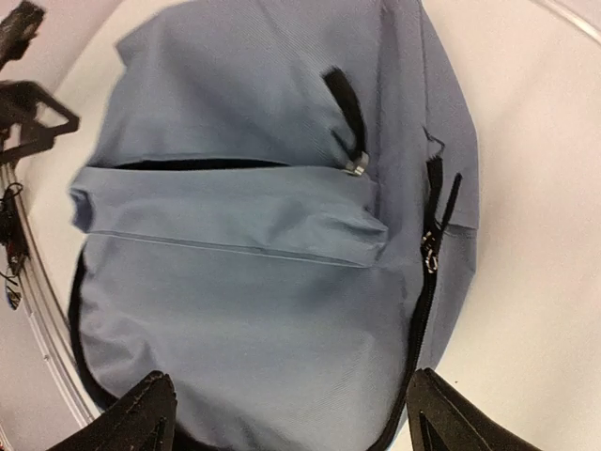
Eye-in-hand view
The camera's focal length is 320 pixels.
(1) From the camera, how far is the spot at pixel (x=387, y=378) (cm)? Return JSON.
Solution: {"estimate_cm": 18.2}
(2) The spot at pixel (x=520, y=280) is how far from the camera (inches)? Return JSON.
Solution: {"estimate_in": 8.8}
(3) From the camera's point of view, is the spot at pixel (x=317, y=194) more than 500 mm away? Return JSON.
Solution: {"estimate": false}
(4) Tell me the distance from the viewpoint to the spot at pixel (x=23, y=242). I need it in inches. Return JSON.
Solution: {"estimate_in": 18.6}
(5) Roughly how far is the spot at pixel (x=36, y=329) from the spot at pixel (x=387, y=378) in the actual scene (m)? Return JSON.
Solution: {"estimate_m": 0.572}
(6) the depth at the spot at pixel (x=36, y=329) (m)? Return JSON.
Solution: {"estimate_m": 0.424}
